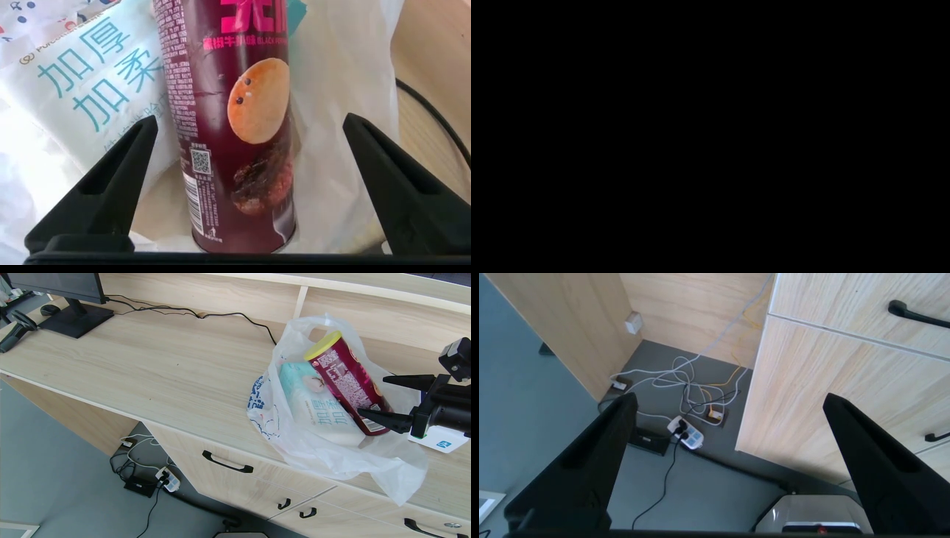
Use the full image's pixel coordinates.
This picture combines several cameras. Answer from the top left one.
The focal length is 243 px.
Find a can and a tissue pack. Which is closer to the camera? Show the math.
Can: pixel (235, 126), depth ≈ 10.5 cm
Tissue pack: pixel (81, 81), depth ≈ 13.5 cm
Comparison: 10.5 < 13.5
Closer to the camera: can
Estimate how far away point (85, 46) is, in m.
0.142
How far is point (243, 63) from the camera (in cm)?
9.9
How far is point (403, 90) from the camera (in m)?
0.255
